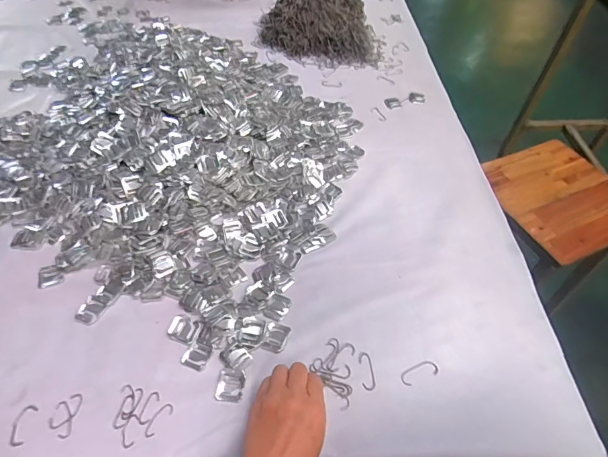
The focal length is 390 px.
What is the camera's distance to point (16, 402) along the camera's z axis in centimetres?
42.7

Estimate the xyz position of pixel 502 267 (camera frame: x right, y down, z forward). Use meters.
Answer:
(0.277, 0.055, 0.541)

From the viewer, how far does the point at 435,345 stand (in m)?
0.48

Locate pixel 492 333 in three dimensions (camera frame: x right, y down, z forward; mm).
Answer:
(237, 132, 489)

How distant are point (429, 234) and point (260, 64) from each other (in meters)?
0.54

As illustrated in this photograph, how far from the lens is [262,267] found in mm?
538

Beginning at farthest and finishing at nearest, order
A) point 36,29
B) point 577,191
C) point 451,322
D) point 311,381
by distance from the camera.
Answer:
point 36,29
point 577,191
point 451,322
point 311,381

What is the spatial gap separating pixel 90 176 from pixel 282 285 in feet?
1.14

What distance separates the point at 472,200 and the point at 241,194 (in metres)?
0.37

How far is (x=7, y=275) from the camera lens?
20.59 inches

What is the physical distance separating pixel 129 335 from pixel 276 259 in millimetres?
211

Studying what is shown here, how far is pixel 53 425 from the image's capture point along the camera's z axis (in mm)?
417

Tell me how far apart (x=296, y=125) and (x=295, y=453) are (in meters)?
0.54

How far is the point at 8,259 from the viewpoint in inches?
21.23

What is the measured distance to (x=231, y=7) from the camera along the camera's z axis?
1.04 meters

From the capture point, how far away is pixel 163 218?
0.57m

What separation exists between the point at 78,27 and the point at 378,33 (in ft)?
2.43

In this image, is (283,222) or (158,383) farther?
(283,222)

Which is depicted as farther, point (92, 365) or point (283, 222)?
point (283, 222)

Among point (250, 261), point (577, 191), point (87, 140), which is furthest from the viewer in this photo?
point (577, 191)

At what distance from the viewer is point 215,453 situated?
40.6 centimetres

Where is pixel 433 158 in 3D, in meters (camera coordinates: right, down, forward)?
(0.227, -0.122, 0.682)
